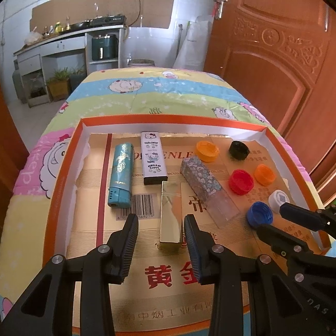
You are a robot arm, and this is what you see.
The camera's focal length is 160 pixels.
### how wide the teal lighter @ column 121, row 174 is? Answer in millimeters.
22 mm, roughly.

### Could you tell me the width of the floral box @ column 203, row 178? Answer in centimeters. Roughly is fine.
It measures about 3 cm.

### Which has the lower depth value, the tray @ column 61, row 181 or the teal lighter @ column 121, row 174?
The tray is the nearer one.

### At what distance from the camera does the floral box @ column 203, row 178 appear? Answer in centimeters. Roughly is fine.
It's 16 cm away.

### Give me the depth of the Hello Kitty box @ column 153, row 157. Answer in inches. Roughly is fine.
That's 7 in.

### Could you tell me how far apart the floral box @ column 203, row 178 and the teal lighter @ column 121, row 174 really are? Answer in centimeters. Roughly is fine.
It's about 8 cm.

